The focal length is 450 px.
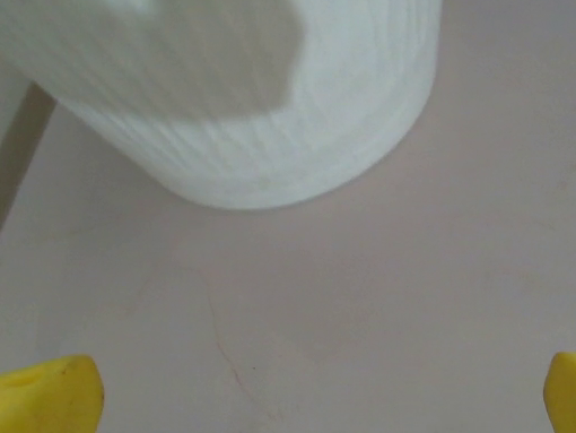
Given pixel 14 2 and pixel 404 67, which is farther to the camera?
pixel 404 67

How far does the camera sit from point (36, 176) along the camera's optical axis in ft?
1.119

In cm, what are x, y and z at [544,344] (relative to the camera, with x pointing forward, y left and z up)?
(18.8, -11.3, -5.6)

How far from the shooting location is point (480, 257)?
21.4cm

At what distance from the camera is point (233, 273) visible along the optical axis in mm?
253

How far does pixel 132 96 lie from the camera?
0.164 meters

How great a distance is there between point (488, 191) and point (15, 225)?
12.38 inches

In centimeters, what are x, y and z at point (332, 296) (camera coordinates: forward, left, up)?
(22.8, -2.3, -4.1)

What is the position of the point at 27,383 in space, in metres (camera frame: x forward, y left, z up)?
(0.081, 0.046, -0.030)

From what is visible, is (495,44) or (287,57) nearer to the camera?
(287,57)

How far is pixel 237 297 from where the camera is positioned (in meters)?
0.244

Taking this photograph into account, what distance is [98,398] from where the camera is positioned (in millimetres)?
98

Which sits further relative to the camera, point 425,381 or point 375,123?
point 375,123

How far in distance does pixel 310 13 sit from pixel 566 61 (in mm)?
190

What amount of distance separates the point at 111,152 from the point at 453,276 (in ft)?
0.820

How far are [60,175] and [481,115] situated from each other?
0.292 m

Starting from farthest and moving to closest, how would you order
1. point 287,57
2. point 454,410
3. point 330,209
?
1. point 330,209
2. point 454,410
3. point 287,57

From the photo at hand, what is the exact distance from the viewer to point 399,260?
226 millimetres

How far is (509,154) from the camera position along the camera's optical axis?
0.768 feet

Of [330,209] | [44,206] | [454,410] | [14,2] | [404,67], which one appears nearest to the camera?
[14,2]

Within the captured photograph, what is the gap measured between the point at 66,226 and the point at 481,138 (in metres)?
0.272

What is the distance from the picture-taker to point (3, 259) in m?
0.312

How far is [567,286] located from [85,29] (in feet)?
0.710
